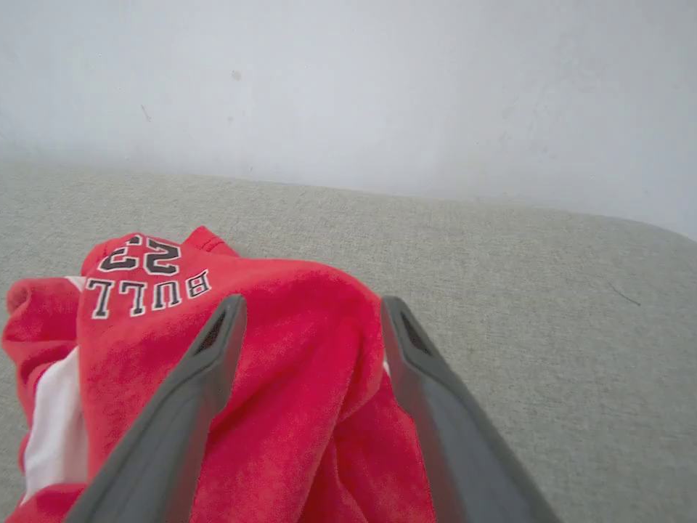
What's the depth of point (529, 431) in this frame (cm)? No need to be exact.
18 cm

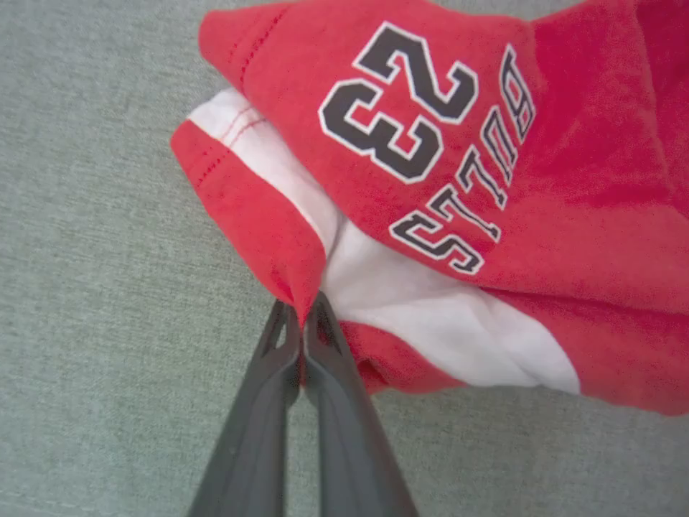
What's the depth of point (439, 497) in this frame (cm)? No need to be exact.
13 cm

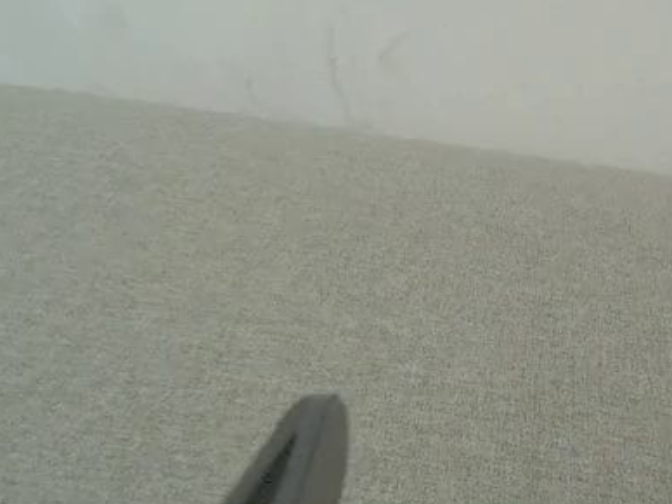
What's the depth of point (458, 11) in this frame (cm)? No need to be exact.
53 cm

